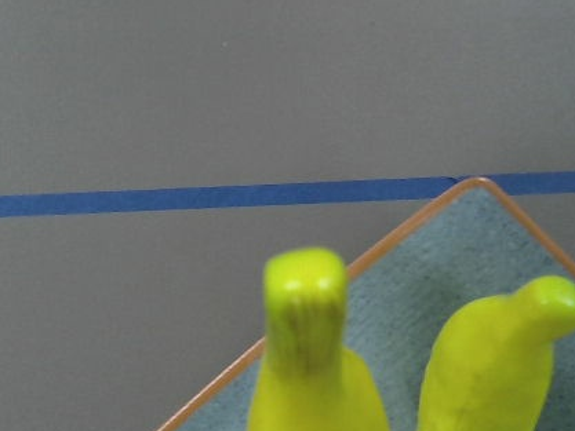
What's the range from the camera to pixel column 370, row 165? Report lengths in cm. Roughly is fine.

29 centimetres

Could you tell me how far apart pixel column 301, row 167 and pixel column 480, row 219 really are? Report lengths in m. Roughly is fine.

0.10 metres

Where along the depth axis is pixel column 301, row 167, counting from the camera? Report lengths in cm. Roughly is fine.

29 centimetres

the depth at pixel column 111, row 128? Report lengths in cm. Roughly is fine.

30 centimetres

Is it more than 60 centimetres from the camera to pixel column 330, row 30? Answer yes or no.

no

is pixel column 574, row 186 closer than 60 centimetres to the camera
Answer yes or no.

yes

